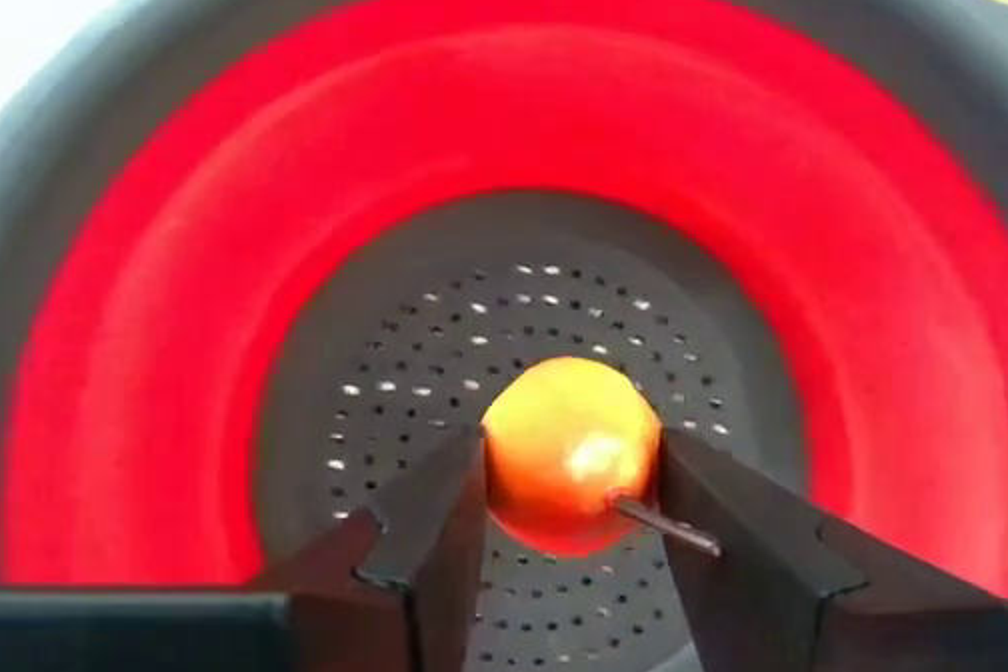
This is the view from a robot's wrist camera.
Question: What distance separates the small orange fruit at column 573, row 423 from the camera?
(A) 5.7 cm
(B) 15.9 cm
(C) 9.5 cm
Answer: C

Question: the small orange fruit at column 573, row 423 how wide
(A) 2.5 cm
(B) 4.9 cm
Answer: A

